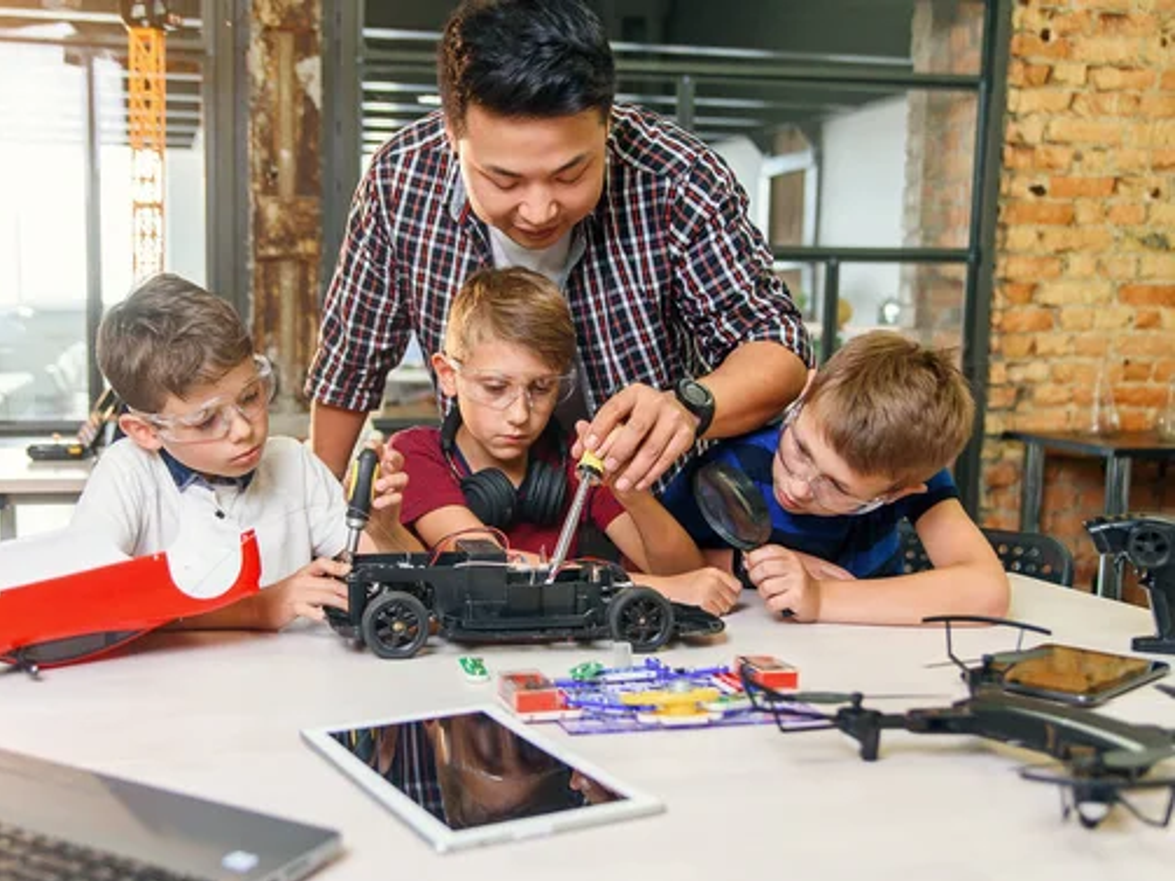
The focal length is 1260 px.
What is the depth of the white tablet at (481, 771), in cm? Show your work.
Edge pixels: (302, 733), (664, 809)
True size: about 26.8 cm
Size in pixels = sqrt((664 - 302)^2 + (809 - 733)^2) = 370 px
Depth = focal length * true size / size in pixels = 1260 * 26.8 / 370 = 91.3 cm
